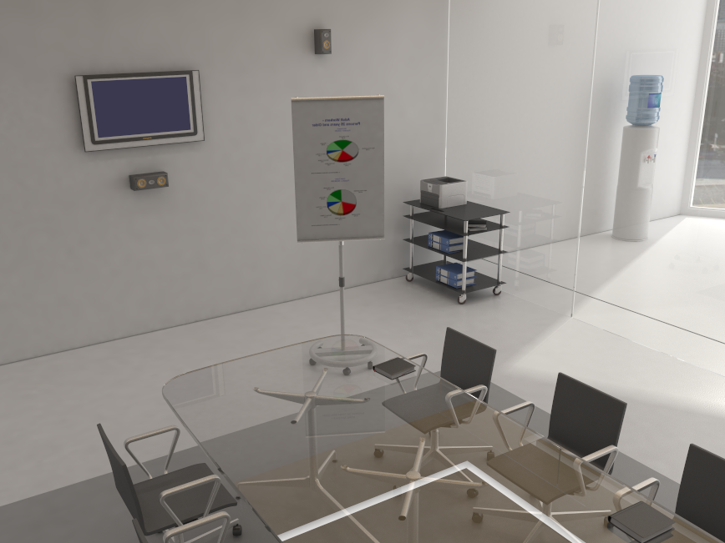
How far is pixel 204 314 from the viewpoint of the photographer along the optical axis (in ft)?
22.5

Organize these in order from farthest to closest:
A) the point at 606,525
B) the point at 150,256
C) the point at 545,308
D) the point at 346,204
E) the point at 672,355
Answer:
the point at 545,308, the point at 150,256, the point at 672,355, the point at 346,204, the point at 606,525

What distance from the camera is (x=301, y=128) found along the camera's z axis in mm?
5319

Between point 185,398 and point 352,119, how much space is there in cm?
246

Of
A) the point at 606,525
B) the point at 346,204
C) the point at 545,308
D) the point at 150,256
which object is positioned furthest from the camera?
the point at 545,308

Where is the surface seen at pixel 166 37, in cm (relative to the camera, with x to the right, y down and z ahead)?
(-160, -191, 607)

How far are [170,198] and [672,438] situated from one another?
14.3 feet

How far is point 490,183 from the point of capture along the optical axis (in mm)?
7435

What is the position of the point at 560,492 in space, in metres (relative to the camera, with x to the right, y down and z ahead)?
(0.81, 0.90, 3.03)

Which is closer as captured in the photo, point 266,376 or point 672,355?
point 266,376

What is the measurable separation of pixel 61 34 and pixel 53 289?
2016 millimetres

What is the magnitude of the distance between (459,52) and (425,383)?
4.52m

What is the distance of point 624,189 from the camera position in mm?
6112

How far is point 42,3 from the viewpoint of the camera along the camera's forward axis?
5505mm

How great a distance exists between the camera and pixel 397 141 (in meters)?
7.58

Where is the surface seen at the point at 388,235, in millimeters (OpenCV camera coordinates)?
(276, -377, 7822)

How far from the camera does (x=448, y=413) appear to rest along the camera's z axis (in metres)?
3.67

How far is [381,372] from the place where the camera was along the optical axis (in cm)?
409

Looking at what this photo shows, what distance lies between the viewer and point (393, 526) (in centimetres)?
282

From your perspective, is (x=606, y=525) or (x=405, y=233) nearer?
(x=606, y=525)

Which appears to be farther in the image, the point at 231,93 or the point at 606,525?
the point at 231,93

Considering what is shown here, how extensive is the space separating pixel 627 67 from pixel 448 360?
9.77 ft

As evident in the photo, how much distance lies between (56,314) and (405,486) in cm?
414
